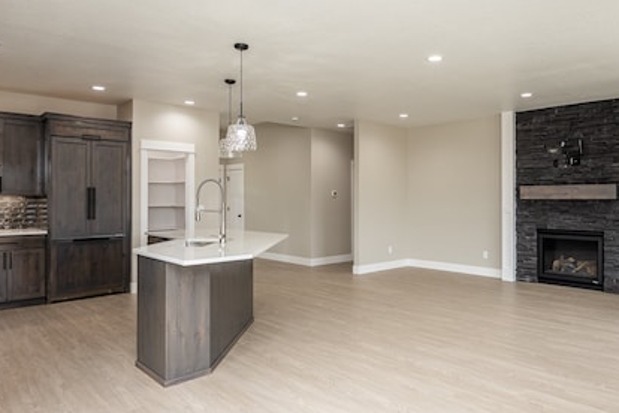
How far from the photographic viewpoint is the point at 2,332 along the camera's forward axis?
4.94 m

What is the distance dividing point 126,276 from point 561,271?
6153mm

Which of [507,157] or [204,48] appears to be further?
[507,157]

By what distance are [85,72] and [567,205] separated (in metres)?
6.46

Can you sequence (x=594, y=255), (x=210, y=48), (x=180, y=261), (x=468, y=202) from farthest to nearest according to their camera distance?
(x=468, y=202) → (x=594, y=255) → (x=210, y=48) → (x=180, y=261)

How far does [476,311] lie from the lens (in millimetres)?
5411

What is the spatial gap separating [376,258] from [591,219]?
3.45m

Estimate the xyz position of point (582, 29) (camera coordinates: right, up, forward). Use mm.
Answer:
(2169, 1407, 3564)

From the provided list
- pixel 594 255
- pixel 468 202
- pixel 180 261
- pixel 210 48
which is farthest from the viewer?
pixel 468 202

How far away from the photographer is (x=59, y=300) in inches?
243

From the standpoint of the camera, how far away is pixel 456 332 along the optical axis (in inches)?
182

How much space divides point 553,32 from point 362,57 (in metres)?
1.69

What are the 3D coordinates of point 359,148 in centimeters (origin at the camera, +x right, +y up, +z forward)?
(87, 99, 806)

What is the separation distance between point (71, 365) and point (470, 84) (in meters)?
4.85

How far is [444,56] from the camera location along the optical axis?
4382 mm

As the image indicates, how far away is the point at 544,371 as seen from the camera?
356 cm

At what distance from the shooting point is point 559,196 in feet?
21.6

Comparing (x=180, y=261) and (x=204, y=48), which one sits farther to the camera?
(x=204, y=48)

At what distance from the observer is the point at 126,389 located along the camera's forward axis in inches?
137

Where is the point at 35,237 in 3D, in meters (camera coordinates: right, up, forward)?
(-3.27, -0.35, 6.08)

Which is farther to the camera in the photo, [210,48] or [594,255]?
[594,255]

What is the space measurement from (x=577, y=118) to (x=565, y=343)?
3715 millimetres

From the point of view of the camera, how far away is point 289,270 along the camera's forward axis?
8.60 meters
